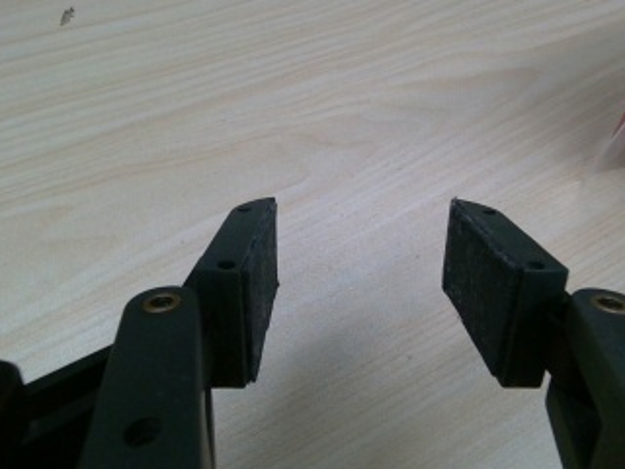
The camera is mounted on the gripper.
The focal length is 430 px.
Measure the spot at column 114, row 372 to the spot at column 100, row 118, straight line.
1: 24 inches
2: 6 inches
3: 12 inches
Answer:
2: 6 inches
What's the depth to the spot at column 458, row 38?
1: 5 inches
2: 8 inches
Answer:
2: 8 inches
I'd like the distance from the camera to the spot at column 100, row 118.
1: 7 inches
2: 3 inches
Answer:
1: 7 inches
